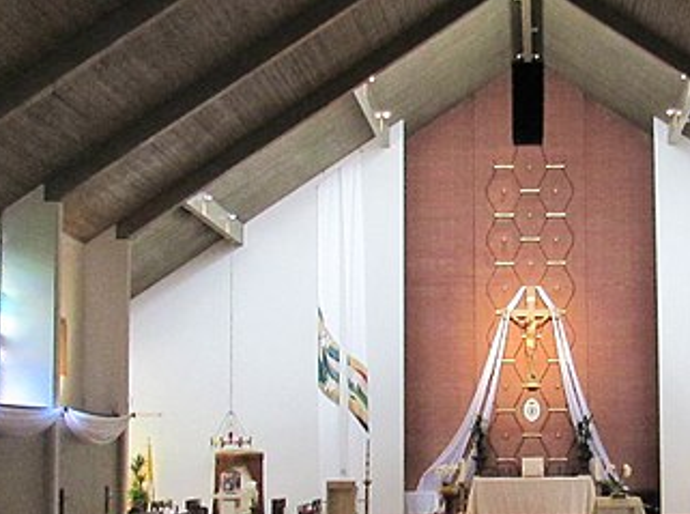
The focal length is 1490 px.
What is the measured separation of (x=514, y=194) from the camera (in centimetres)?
2479

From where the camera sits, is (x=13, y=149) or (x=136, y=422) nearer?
(x=13, y=149)

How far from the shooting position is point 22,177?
15.8m

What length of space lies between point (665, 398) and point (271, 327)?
6.33m

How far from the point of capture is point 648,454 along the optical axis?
23.9m

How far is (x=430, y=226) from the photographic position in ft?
81.9

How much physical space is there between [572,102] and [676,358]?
4676 mm

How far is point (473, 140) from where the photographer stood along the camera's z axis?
25.0 m

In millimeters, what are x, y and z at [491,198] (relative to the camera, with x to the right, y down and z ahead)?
(2432, -969, 24866)

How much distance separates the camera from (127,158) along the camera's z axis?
16982 mm

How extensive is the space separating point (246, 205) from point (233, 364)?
8.36 ft

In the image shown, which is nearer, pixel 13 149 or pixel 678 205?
pixel 13 149

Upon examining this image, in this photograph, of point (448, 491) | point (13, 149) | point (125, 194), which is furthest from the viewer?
point (448, 491)

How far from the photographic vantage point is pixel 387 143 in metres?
24.5

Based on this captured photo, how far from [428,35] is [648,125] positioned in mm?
7139

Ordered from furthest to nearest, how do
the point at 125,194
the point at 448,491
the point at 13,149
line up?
the point at 448,491
the point at 125,194
the point at 13,149

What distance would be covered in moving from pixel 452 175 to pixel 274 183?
3422mm

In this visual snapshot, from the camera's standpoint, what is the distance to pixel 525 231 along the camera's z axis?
2470 cm

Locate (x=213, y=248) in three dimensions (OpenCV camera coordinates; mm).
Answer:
(-2057, -127, 24176)

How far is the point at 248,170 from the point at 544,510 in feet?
21.6

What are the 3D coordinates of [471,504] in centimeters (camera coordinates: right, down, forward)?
(187, 367, 2203)

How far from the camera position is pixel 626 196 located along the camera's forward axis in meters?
24.6
